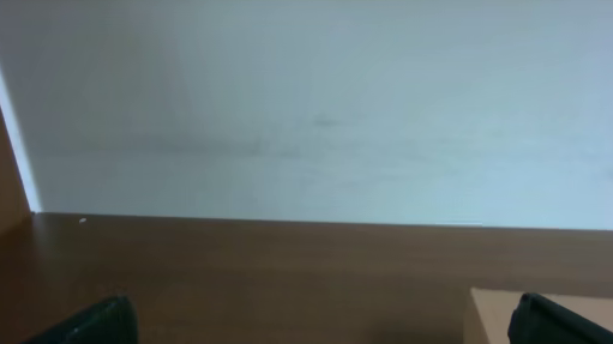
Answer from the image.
**Question:** In terms of distance from the camera, by what margin does pixel (547, 107) exceed pixel (194, 317)? Tell me briefly.
**Answer:** Estimated 12.0 centimeters.

**Question:** Pixel (152, 17) is how far from pixel (220, 145)? Tell me briefly.
**Answer:** Roughly 22.0 centimeters.

**Question:** Work out how far pixel (253, 273) is from the camera's viewpoint. Answer in a sentence.
**Answer:** The depth is 52.9 centimeters.

**Question:** how far away is pixel (152, 17) from the camera in this shot
Answer in a sentence.
**Answer:** I'd estimate 61.3 centimeters.

**Question:** Estimate, in the real 3D scene, the distance from pixel (547, 107) to pixel (160, 50). Tell me briefly.
**Answer:** Roughly 60.6 centimeters.

**Question:** How far does the camera sit from pixel (162, 122)? Tell me briefly.
**Answer:** 66.5 centimeters or so.

**Question:** Estimate the camera's range to pixel (220, 145). Tell me briefly.
**Answer:** 66.5 centimeters.

